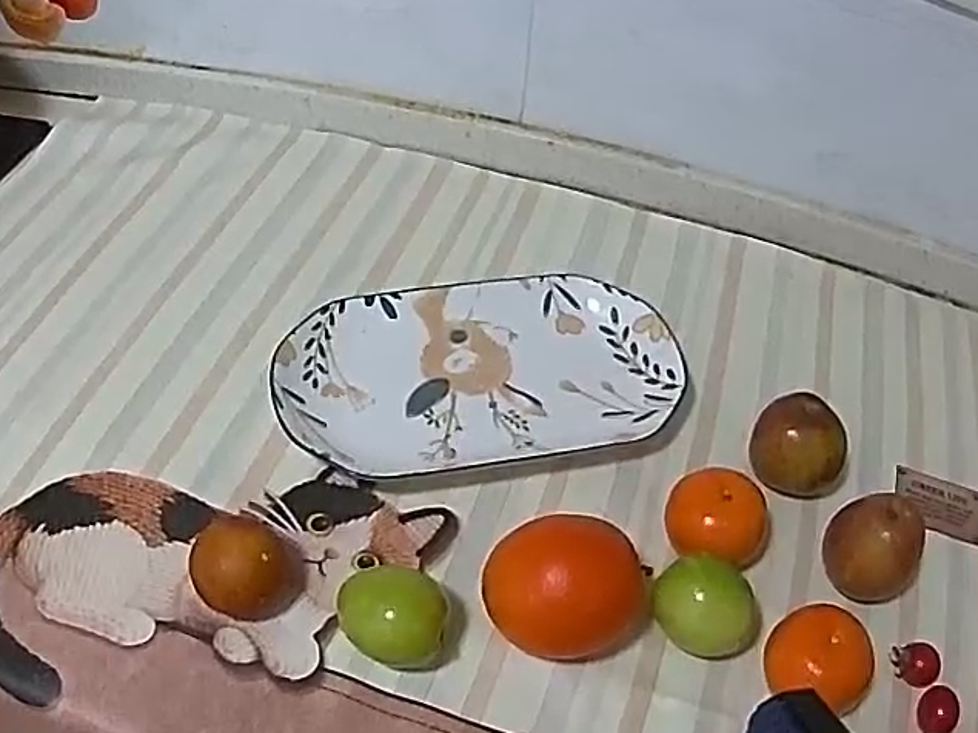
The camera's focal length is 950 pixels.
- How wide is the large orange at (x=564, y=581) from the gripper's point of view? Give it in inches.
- 3.4in
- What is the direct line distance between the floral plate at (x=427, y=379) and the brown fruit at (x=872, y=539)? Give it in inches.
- 12.1in
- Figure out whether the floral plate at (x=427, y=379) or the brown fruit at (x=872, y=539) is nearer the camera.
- the brown fruit
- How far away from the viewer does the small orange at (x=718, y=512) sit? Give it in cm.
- 51.6cm
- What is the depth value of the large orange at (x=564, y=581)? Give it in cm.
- 47.3cm
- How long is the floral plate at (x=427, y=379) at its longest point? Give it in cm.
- 28.0cm
